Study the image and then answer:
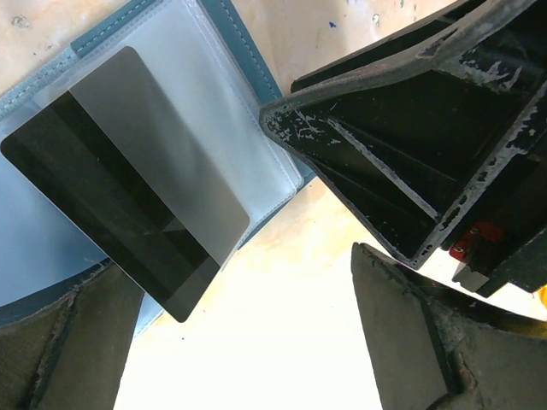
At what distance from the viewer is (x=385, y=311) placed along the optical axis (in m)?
0.11

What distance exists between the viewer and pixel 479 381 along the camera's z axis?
0.07 metres

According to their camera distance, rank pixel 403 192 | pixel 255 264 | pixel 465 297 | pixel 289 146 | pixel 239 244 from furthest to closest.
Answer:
pixel 255 264 → pixel 239 244 → pixel 289 146 → pixel 403 192 → pixel 465 297

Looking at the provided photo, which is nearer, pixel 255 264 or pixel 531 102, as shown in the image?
pixel 531 102

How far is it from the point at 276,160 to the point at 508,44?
106mm

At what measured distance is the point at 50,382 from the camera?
3.01 inches

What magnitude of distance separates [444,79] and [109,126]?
96 millimetres

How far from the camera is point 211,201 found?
0.15 metres

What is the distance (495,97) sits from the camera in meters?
0.09

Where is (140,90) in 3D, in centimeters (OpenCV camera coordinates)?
(-4.6, -3.9, 12.4)

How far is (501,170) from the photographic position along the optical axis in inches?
3.31

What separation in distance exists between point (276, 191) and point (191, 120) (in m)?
0.05

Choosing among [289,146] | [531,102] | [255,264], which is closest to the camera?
[531,102]

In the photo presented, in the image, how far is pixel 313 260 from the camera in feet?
0.66

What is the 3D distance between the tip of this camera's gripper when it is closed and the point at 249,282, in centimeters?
4.2

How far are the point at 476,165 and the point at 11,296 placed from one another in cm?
15.4

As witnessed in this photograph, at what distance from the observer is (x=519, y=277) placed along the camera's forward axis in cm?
9.6

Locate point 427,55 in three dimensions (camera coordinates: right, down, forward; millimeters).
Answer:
(34, -33, 84)

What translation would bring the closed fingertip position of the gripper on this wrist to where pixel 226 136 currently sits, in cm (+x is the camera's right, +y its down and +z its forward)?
(-0.8, -4.8, 0.3)

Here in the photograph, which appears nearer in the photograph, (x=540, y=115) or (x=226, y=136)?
(x=540, y=115)

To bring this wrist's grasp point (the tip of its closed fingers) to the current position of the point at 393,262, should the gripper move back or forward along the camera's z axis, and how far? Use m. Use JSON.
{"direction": "back", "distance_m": 0.022}

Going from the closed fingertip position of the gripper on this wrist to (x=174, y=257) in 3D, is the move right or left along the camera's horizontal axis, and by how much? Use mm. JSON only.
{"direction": "left", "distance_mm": 25}

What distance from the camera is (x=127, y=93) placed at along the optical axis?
12.0 centimetres

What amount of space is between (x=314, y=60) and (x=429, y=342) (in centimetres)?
12.7

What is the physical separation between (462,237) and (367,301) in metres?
0.04

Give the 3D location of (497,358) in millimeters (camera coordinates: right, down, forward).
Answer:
(37, 26, 64)

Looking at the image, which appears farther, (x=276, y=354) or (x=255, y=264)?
(x=276, y=354)
